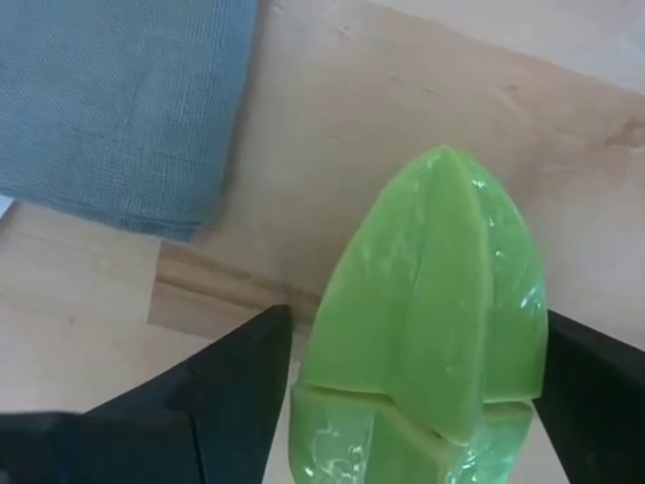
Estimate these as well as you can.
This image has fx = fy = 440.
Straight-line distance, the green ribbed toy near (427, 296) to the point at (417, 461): three centimetres.
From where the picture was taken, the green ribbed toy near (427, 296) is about seven centimetres away.
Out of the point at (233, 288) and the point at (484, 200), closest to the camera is the point at (484, 200).
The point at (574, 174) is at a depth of ten centimetres.
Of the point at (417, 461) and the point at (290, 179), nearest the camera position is the point at (417, 461).
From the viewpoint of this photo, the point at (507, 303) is eight centimetres away.
